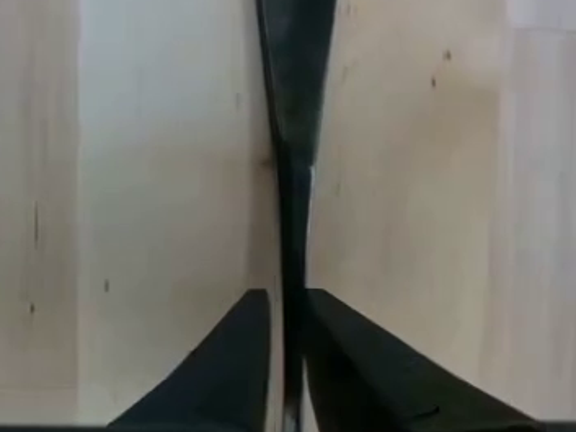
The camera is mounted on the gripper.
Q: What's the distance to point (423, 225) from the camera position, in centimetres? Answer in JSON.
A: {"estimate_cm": 11.8}
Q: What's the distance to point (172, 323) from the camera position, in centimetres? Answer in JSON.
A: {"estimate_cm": 11.0}
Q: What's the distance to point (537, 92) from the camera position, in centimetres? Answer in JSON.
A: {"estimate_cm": 12.0}
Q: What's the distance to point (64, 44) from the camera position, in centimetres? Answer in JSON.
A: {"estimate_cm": 10.3}
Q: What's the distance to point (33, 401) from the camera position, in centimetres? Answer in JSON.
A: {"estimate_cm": 10.7}
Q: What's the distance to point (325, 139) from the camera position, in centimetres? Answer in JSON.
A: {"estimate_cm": 11.3}
